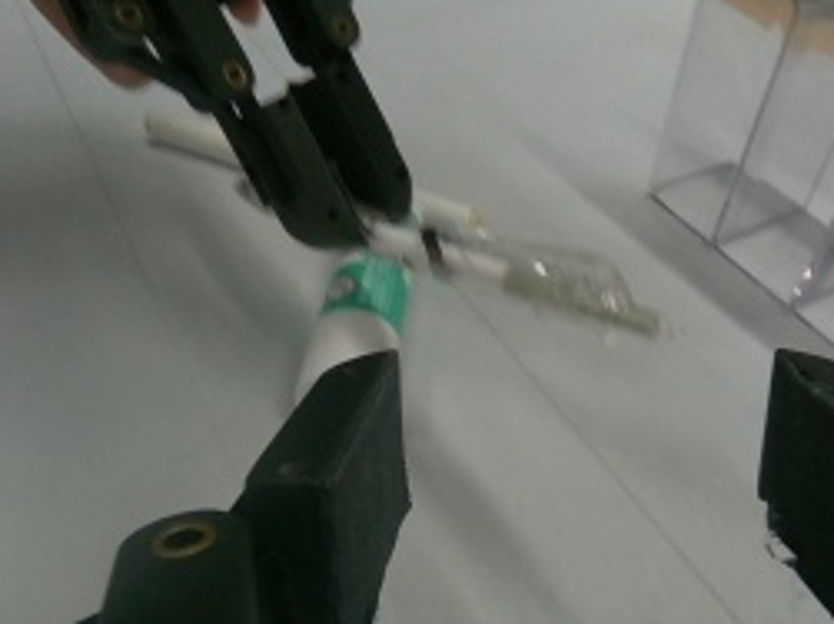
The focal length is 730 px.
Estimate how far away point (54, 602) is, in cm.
16.8
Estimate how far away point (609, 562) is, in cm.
19.0
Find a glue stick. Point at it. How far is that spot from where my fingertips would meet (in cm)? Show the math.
Where the fingertips would meet: pixel (577, 406), depth: about 11.2 cm
Glue stick: pixel (357, 326), depth: about 20.3 cm
Forward = object depth - fingertip depth = 20.3 - 11.2 = 9.1 cm
Right of the fingertips: about -5.5 cm
Down from the fingertips: about -1.7 cm
Straight-line distance = sqrt(forward^2 + right^2 + down^2) = sqrt(9.1^2 + (-5.5)^2 + (-1.7)^2) = 10.8 cm
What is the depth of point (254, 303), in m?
0.24
